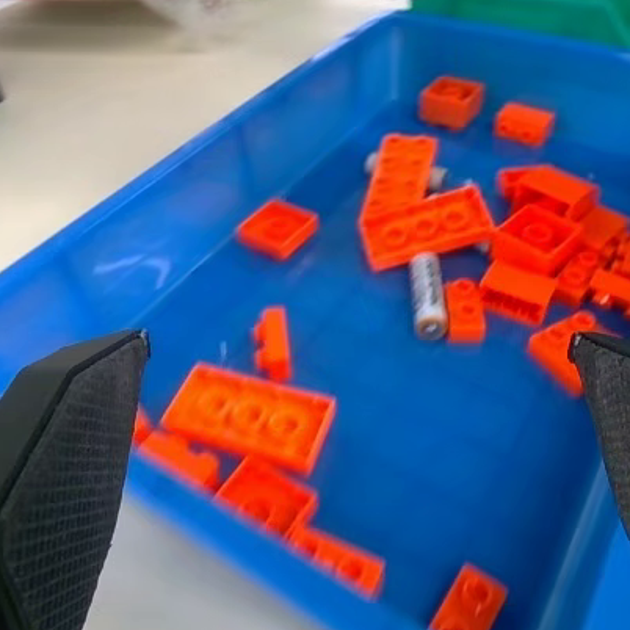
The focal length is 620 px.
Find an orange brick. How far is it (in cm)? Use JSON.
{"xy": [358, 568], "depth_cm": 18.4}
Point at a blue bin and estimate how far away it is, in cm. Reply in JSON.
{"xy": [458, 458], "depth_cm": 22.4}
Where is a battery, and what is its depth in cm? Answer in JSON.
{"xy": [423, 267], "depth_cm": 27.9}
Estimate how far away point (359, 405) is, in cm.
24.4
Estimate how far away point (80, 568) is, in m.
0.072
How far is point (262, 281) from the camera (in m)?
0.298
